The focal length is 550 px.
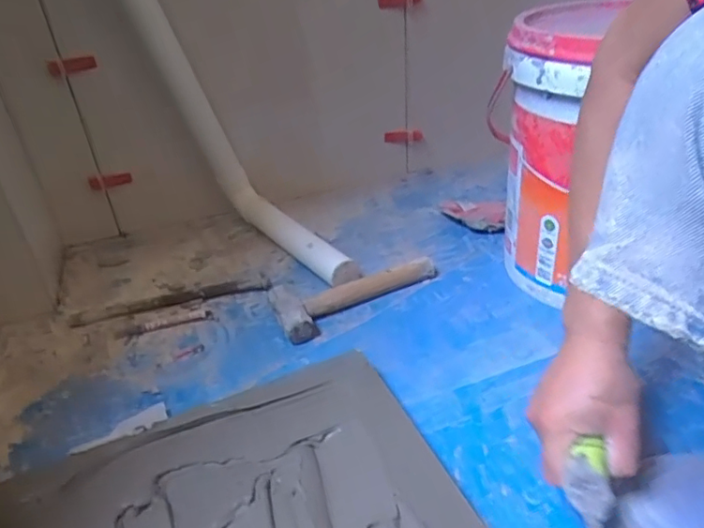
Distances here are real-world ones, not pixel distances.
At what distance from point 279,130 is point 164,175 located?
23.4cm

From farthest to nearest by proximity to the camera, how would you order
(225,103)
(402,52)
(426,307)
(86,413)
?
(402,52)
(225,103)
(426,307)
(86,413)

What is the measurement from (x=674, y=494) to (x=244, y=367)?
0.485 meters

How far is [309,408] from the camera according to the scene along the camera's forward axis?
571 millimetres

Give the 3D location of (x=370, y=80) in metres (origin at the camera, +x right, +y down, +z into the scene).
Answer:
(0.036, -0.355, 1.086)

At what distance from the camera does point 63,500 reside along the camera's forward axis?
49.5 centimetres

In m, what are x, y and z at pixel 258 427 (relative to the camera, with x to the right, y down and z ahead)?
(-0.097, 0.168, 0.555)

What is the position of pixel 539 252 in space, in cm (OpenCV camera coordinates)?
(24.9, -1.4, 73.3)

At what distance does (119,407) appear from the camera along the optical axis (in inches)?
25.45

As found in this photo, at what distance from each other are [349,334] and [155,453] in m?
0.295

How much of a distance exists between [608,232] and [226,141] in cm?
86.1

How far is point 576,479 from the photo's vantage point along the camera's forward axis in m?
0.403

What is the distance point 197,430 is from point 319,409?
0.128 metres

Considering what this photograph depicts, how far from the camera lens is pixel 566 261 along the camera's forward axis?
70.7 centimetres

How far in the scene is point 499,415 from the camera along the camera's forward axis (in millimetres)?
599

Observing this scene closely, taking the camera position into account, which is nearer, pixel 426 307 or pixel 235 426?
pixel 235 426

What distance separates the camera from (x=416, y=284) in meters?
0.823

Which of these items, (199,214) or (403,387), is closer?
(403,387)

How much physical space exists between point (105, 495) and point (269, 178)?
29.93 inches

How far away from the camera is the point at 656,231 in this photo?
248mm

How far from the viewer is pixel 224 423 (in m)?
0.567

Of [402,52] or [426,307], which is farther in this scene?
[402,52]

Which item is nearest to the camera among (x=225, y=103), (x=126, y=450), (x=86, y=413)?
(x=126, y=450)
